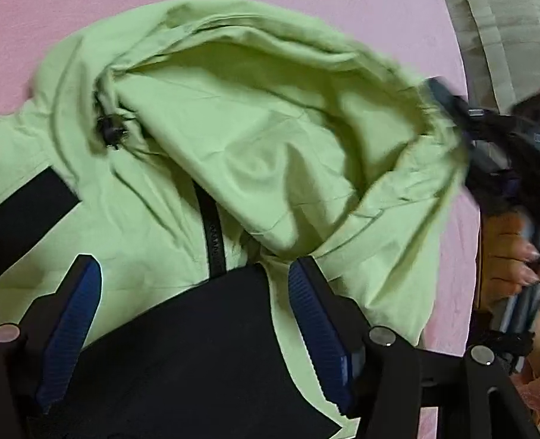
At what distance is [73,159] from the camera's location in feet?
0.55

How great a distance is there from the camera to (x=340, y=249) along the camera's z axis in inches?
8.71

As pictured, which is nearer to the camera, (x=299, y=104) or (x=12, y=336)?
(x=12, y=336)

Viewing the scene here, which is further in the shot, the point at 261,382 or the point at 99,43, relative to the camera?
the point at 261,382

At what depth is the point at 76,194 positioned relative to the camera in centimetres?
17.3

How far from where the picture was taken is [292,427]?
0.961 feet

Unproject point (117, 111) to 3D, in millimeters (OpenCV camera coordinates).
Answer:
(-80, -57, 176)

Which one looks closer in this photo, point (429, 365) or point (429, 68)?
point (429, 365)

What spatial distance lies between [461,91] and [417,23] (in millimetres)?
167

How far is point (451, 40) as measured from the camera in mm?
576

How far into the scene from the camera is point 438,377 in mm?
78

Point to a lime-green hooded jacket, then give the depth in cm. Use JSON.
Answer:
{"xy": [251, 159], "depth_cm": 22.7}

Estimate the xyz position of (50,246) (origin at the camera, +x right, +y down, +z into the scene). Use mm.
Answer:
(-111, 17, 164)

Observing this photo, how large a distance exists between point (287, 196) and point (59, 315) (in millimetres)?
171

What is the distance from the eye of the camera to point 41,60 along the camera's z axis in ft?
0.51

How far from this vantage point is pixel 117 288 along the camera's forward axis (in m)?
0.19

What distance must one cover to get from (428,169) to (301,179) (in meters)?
0.10
